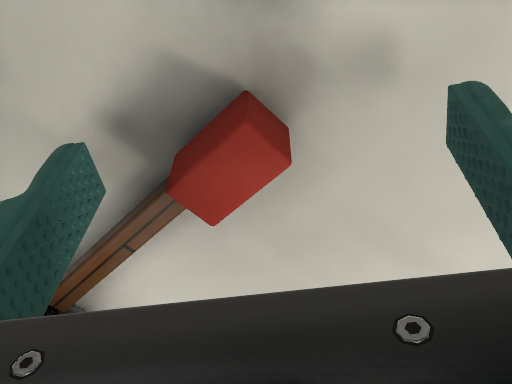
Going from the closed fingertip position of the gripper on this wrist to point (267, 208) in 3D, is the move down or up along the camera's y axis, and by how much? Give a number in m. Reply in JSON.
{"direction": "down", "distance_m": 0.023}

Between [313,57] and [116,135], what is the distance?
3.50 inches

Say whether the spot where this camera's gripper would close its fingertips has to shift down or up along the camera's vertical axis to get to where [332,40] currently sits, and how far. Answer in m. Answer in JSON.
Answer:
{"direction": "up", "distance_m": 0.041}

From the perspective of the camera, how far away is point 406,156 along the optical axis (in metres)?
0.21

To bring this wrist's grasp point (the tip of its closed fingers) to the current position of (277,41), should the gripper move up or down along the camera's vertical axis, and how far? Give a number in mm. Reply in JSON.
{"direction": "up", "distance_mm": 41}

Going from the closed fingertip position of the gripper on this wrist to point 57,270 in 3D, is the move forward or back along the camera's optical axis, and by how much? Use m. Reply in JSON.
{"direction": "back", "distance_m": 0.023}

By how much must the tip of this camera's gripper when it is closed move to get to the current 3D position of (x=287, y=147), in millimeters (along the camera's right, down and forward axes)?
(10, -1, 33)

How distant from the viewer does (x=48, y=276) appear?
0.407 ft

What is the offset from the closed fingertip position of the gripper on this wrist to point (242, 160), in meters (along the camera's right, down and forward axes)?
(-0.007, 0.004, 0.026)

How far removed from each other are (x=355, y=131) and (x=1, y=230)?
0.460 feet

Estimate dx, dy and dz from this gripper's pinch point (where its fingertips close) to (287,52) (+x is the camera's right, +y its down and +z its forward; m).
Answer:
(0.010, -0.038, 0.033)

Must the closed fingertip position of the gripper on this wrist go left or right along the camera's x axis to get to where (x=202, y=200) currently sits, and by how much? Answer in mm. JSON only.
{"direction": "left", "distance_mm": 23}

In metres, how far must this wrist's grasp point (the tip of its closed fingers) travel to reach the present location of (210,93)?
0.05

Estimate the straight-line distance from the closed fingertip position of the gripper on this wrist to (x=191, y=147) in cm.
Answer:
5.2

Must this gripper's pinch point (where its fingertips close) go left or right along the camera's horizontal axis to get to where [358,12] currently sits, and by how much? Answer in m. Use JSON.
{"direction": "right", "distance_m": 0.035}

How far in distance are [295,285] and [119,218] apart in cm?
9.9

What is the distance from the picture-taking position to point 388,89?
0.19 metres

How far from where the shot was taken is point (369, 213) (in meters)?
0.23

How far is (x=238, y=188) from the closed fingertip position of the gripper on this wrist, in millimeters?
37

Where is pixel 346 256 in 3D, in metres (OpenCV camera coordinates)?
(0.046, 0.033, 0.249)
